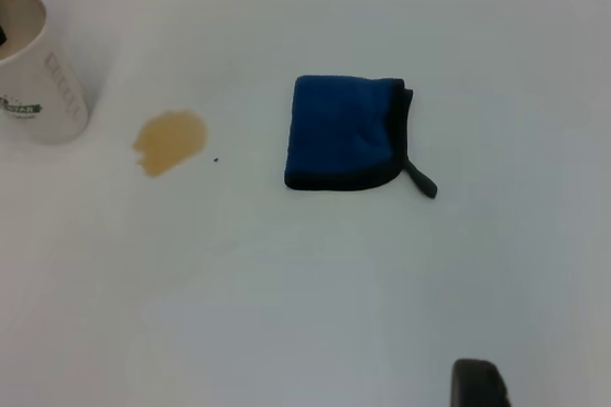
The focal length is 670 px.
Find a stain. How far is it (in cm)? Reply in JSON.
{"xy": [172, 141], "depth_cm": 60.8}
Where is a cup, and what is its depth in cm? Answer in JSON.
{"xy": [39, 97], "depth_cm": 55.2}
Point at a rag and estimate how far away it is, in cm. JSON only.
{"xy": [342, 131], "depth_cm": 59.7}
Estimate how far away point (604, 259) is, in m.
0.528
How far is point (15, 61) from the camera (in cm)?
51.4
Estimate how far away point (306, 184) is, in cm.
57.3
